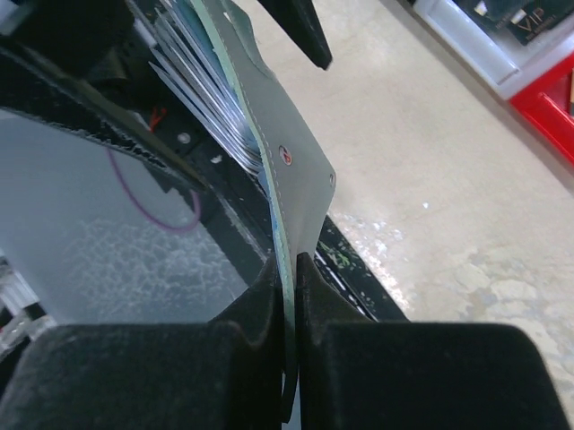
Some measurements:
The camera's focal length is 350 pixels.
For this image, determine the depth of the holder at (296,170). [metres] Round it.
0.13 metres
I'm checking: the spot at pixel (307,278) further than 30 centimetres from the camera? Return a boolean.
false
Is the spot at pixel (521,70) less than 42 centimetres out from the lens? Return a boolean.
true
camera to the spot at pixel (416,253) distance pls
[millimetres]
403 millimetres
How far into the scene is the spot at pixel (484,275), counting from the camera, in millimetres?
383 millimetres
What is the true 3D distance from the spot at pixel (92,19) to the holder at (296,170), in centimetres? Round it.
11 centimetres
